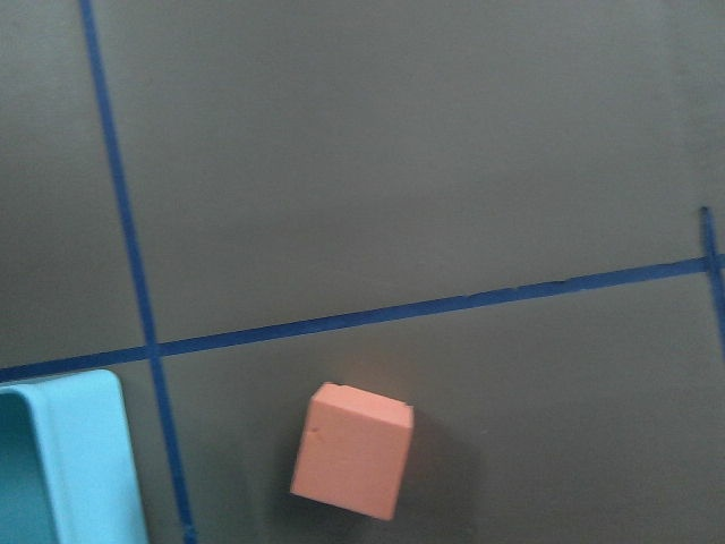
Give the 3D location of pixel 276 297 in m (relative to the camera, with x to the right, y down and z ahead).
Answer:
(-0.062, 0.016, 0.381)

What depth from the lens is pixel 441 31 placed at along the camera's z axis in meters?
0.368

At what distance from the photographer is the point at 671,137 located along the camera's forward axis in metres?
0.355

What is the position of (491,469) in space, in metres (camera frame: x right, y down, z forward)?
(0.090, 0.136, 0.369)

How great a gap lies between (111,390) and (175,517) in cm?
10.5

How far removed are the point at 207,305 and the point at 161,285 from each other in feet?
0.126

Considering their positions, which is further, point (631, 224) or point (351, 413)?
point (631, 224)

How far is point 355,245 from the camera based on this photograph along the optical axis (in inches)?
14.80

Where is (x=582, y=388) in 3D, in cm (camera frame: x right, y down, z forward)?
(15.1, 7.8, 36.3)

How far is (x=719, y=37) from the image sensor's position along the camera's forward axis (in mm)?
352

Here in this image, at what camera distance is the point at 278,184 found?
0.380 m

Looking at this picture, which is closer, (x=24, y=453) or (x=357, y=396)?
(x=357, y=396)

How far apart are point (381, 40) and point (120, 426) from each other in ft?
1.111

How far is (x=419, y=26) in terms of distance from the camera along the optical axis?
369 mm

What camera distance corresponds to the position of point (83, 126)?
39.3 cm

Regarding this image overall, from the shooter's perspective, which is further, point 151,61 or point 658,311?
point 151,61

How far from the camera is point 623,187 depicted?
0.359 meters

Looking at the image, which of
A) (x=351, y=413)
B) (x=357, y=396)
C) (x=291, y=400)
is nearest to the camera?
(x=351, y=413)

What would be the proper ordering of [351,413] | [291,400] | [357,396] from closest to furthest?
[351,413], [357,396], [291,400]

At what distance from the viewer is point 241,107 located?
38.2cm

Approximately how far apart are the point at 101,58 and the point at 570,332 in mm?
394

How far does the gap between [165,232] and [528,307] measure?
0.266 metres

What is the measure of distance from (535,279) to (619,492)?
157 mm
